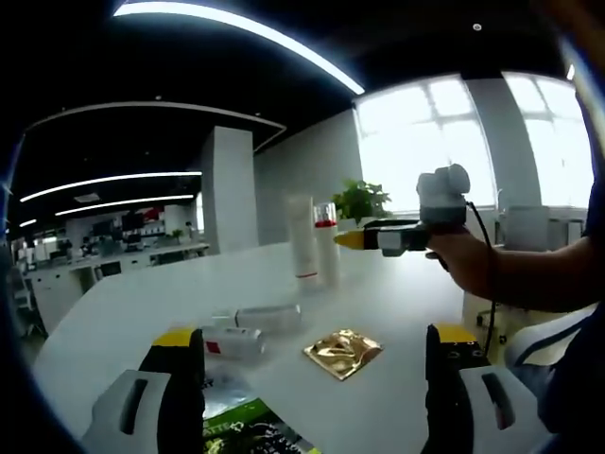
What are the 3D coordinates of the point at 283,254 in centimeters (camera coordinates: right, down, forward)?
(-12.5, 7.2, 86.2)

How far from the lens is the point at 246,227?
2.916 metres

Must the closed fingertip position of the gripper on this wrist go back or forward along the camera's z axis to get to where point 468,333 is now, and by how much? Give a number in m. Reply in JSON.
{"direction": "back", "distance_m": 0.051}

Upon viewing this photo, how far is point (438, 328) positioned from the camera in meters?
0.086

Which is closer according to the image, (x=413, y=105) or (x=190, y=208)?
(x=413, y=105)

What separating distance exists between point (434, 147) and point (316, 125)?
1.846 meters

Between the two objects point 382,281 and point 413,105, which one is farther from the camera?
point 413,105

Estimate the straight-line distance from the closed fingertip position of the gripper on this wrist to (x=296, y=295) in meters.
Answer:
0.246

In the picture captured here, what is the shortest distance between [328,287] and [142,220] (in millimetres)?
5271

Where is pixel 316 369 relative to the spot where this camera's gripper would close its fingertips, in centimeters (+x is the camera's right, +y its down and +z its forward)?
(0.7, 7.0, 3.3)

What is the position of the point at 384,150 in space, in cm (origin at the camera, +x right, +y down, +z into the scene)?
(93.7, -113.3, 230.2)

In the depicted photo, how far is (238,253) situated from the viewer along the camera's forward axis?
41.15 inches

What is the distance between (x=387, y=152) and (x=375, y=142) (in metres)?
0.223

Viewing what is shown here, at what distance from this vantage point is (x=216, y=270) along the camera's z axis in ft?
2.082

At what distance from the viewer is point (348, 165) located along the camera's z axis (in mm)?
2602

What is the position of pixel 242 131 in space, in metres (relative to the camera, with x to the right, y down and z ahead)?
(-1.142, -1.749, 2.822)

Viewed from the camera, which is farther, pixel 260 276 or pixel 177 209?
pixel 177 209

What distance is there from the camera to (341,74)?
5.495 ft

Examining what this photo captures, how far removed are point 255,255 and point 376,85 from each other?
2.790 meters

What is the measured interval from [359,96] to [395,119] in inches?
26.45

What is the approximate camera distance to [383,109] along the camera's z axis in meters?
2.179

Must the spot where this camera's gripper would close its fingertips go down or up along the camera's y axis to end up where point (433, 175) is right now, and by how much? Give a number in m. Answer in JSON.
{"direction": "up", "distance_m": 0.124}

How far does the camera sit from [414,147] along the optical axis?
204.4 cm

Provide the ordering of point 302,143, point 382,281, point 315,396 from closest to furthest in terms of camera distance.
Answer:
point 315,396, point 382,281, point 302,143

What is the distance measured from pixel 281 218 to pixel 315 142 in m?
1.448

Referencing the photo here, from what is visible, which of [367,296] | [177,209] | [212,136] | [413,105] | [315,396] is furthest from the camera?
[177,209]

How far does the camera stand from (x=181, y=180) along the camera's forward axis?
427.3cm
